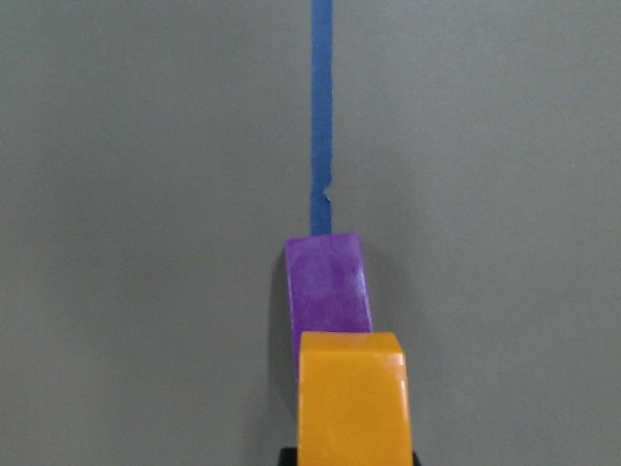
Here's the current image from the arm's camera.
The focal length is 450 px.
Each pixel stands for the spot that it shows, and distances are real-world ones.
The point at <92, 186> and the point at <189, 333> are 8.1 centimeters apart.
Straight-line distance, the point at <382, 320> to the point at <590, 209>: 10.8 centimeters.
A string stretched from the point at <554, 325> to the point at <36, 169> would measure 24.9 centimeters.
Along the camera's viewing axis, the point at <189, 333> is 20.6 centimeters out.
